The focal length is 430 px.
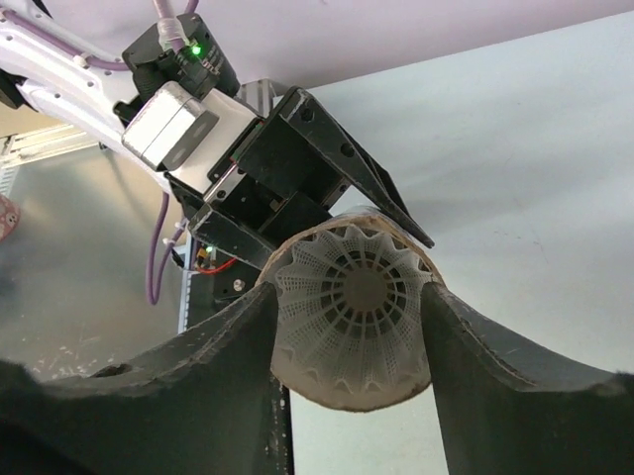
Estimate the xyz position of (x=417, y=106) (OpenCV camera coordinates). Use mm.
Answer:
(153, -199, 637)

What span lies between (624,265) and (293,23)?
57.1cm

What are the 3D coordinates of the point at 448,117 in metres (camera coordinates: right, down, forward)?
(0.193, -0.176, 0.611)

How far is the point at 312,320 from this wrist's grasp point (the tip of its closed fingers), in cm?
1.9

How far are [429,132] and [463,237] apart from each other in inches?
7.15

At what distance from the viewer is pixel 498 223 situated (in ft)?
1.654

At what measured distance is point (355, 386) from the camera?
0.485ft

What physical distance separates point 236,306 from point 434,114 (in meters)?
0.575

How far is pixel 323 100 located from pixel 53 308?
0.496m

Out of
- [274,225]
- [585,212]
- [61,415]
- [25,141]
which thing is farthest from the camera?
[25,141]

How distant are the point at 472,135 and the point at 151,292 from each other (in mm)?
481

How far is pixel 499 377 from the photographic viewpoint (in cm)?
6.8

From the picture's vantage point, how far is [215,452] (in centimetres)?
8.6

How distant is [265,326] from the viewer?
0.436ft

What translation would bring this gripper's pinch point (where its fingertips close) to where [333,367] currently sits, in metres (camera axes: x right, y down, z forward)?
(-0.004, 0.028, 0.003)

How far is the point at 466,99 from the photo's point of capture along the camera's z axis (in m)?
0.621

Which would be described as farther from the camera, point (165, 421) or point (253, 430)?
point (253, 430)

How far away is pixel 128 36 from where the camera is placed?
0.675 meters

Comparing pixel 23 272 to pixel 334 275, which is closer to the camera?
pixel 334 275

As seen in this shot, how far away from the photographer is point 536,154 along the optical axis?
1.773 ft

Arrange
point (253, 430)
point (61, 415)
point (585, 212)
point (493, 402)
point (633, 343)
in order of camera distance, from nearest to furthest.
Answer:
point (61, 415) → point (493, 402) → point (253, 430) → point (633, 343) → point (585, 212)

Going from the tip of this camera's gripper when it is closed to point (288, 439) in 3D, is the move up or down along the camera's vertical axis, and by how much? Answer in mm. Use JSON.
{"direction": "down", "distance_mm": 190}

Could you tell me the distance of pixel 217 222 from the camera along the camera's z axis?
256mm

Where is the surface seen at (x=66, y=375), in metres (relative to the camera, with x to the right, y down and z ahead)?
(-0.305, 0.169, 0.542)

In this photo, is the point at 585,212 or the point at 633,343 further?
the point at 585,212

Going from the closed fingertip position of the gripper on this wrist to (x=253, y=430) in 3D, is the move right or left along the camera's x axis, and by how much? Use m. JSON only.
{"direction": "left", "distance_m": 0.028}

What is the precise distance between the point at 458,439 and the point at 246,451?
0.053 meters
